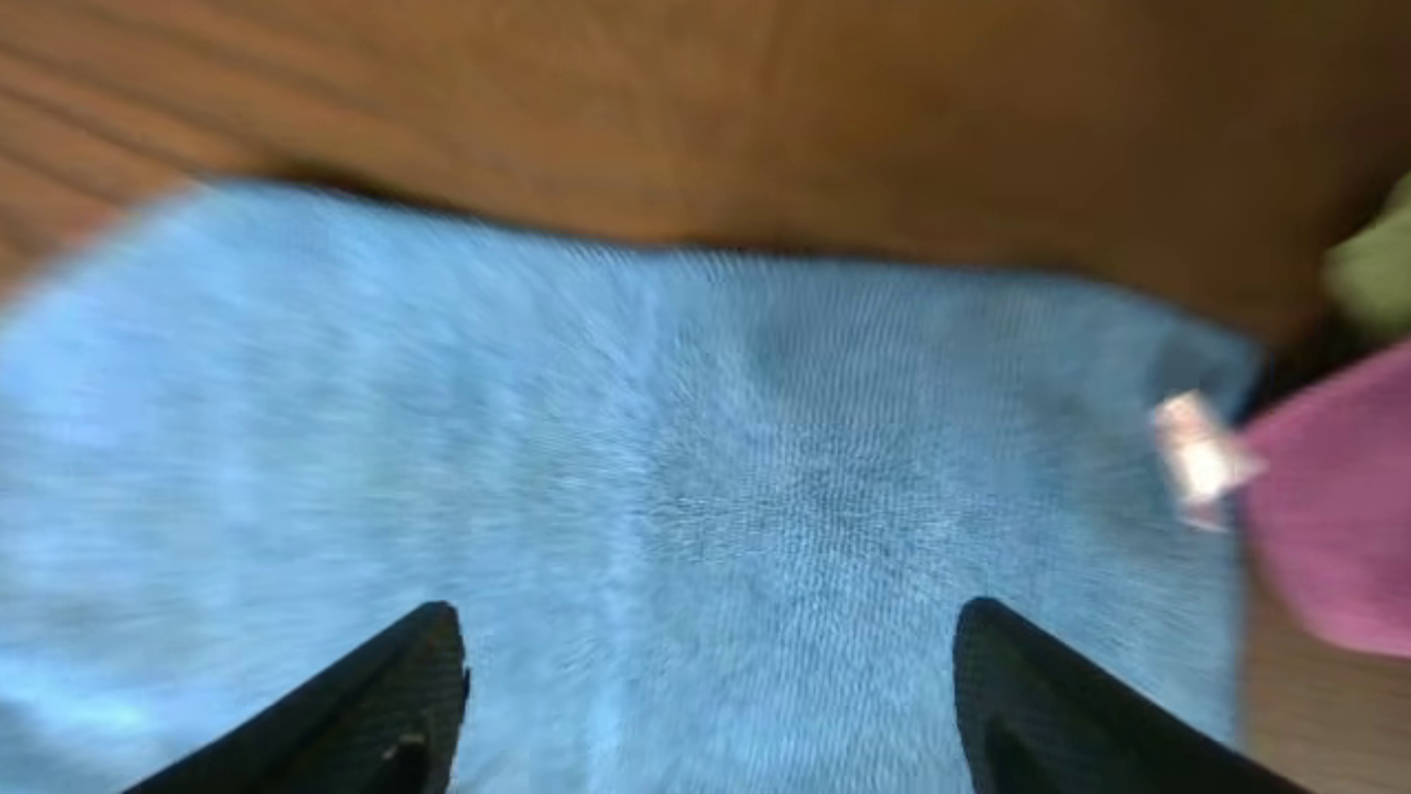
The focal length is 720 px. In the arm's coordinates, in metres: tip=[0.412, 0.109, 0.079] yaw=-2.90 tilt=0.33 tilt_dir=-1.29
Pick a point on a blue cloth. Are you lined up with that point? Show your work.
Blue cloth: pixel (708, 459)
Where the gripper would land: (705, 500)
Gap right in the picture ≈ 0.000 m
Gap up in the picture ≈ 0.010 m
Picture right, in the arm's axes = (cos(yaw), sin(yaw)) = (cos(-2.90), sin(-2.90)) = (-0.971, -0.239)
Picture up, in the arm's axes = (-sin(yaw), cos(yaw)) = (0.239, -0.971)
Move = gap right × picture right + gap up × picture up = 0.000 × (-0.971, -0.239) + 0.010 × (0.239, -0.971) = (0.002, -0.010) m
New position = tip + move = (0.412, 0.109) + (0.002, -0.010) = (0.414, 0.099) m
Distance to move = √(0.002² + (-0.010)²) = 0.010 m
Lined up (within 0.02 m)? 0.010 < 0.02, so yes
